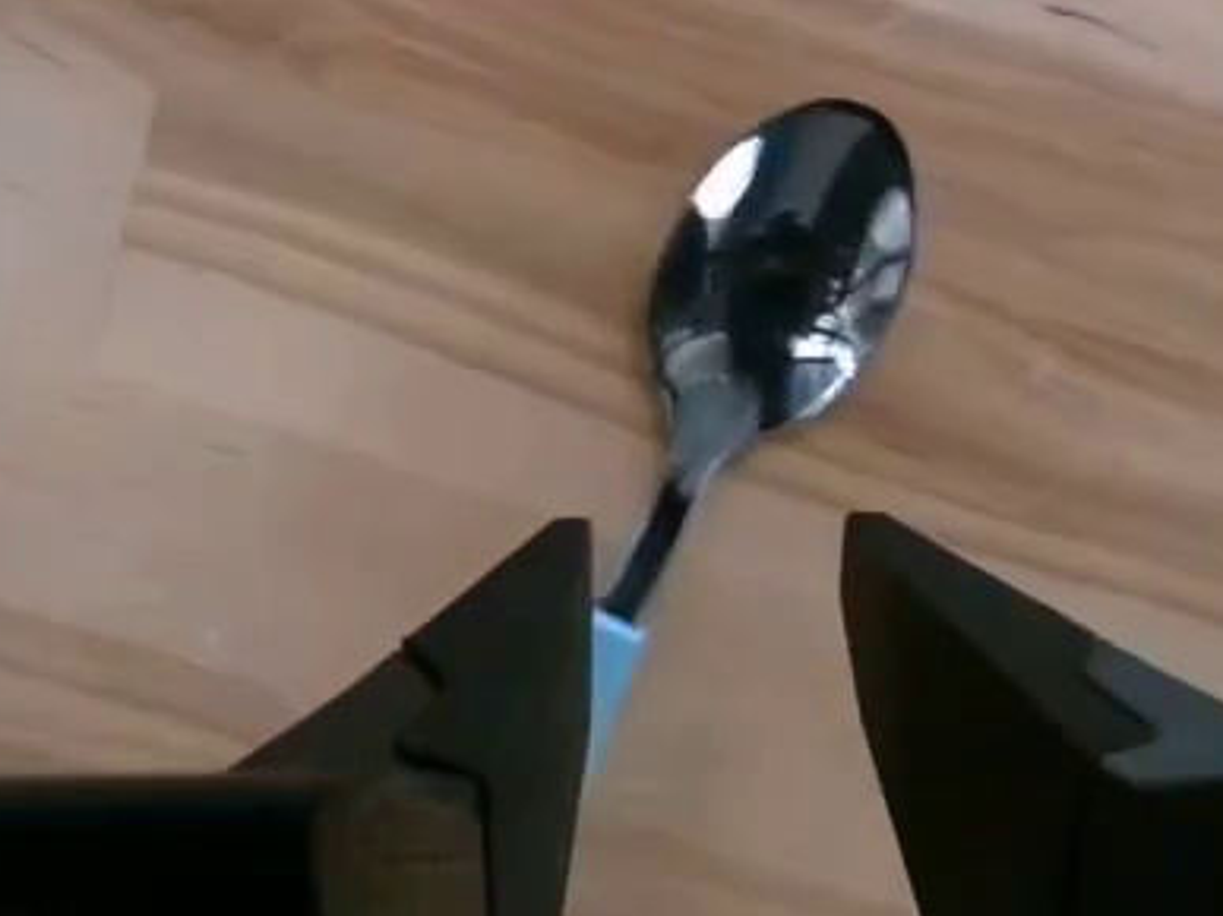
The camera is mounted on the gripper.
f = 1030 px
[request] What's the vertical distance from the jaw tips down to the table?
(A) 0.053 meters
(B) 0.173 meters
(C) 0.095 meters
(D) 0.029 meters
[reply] (D) 0.029 meters
